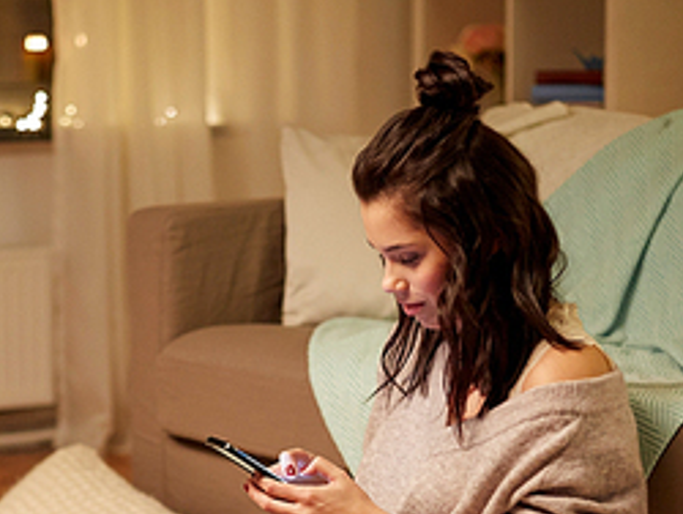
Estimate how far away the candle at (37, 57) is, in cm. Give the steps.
Edges: (38, 31), (38, 82)
Real span ≈ 13.0 cm
Span in the image = 82 - 31 = 51 px
Focal length ≈ 1380 px
Distance from the camera = focal length * real span / span in the image = 1380 * 13.0 / 51 = 351.8 cm
